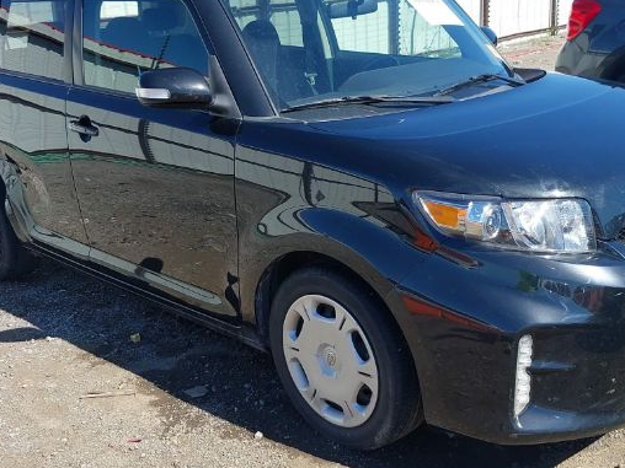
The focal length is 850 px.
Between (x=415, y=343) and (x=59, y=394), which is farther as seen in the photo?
(x=59, y=394)

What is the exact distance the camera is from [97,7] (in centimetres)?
425

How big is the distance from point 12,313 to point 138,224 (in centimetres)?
151

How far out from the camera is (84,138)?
4.30 metres

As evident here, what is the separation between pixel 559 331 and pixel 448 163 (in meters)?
0.69

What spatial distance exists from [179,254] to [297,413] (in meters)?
0.91

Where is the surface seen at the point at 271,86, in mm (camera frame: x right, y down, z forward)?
(-174, -626, 3573)

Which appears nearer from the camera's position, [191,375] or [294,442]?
[294,442]

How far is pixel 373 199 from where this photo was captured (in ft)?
9.95

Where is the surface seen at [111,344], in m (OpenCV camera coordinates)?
(-1.09, 0.60, 4.63)

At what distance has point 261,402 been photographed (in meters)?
3.90

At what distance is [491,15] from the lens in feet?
54.4

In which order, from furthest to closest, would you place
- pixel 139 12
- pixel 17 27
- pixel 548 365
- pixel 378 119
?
pixel 17 27 → pixel 139 12 → pixel 378 119 → pixel 548 365

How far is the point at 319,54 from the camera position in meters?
3.84

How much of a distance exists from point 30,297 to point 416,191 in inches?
130

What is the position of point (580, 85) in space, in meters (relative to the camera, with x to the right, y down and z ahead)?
(1.29, -0.72, 4.05)

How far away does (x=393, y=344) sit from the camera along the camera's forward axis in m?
3.05

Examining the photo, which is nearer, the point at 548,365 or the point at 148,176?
the point at 548,365

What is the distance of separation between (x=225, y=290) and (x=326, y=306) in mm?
627

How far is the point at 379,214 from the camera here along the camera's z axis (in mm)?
3013

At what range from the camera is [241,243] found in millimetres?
3562

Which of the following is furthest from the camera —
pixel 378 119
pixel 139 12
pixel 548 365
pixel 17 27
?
pixel 17 27

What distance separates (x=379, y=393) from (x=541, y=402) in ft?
1.98
